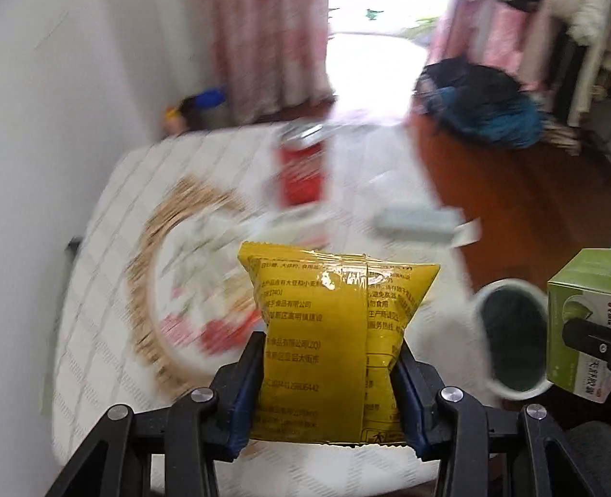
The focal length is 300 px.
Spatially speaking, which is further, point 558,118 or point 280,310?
point 558,118

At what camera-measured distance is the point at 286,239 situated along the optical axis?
319 millimetres

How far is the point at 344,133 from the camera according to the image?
0.482 m

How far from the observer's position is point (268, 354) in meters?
0.091

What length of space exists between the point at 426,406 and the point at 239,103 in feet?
4.119

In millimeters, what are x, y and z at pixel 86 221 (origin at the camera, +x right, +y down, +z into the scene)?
(-569, -75, 608)

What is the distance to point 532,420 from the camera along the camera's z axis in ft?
0.178

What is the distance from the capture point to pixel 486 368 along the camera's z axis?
0.266 metres

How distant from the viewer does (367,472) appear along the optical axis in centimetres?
21.6

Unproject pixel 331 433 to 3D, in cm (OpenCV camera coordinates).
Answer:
(0.7, 5.9, 8.1)

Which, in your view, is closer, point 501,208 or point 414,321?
point 414,321

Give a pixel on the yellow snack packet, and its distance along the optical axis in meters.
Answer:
[338,348], 0.088 meters

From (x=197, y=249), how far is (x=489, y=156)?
1270mm

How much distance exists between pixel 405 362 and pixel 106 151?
0.925 m

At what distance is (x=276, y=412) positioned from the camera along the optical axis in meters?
0.084

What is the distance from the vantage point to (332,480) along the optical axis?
0.213m

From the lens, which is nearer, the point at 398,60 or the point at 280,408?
the point at 280,408

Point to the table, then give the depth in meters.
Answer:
(97, 367), 0.272 meters

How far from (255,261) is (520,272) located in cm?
98.9
